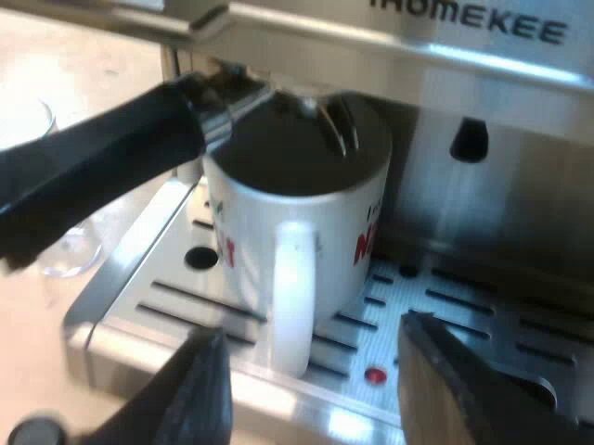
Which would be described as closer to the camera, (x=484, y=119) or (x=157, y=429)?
(x=157, y=429)

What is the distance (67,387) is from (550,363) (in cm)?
25.8

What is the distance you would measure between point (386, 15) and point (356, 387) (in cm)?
19.0

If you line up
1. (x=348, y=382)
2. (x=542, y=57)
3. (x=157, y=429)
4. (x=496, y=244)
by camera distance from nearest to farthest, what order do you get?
(x=157, y=429) < (x=542, y=57) < (x=348, y=382) < (x=496, y=244)

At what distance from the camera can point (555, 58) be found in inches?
4.56

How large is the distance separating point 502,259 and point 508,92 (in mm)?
203

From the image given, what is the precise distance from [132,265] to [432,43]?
0.757 ft

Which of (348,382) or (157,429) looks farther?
(348,382)

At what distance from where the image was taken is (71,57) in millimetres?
523

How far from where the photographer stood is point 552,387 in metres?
0.271

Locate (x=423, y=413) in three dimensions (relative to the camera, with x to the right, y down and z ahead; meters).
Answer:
(0.022, 0.033, 0.104)

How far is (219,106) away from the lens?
17.8 cm

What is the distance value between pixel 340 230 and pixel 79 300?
152 mm

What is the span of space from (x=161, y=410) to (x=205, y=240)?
0.239m

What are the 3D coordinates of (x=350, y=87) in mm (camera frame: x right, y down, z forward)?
(11, -35, 137)

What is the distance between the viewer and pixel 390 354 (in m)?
0.279

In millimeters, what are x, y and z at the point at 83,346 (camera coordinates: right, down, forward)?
(-110, 56, 283)

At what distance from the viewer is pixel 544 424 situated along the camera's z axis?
2.97 inches

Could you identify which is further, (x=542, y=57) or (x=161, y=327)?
(x=161, y=327)

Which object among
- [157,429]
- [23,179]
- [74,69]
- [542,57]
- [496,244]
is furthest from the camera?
[74,69]

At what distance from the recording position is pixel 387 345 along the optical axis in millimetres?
283

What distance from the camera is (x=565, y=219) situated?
278 millimetres

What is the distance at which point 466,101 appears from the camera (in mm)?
130
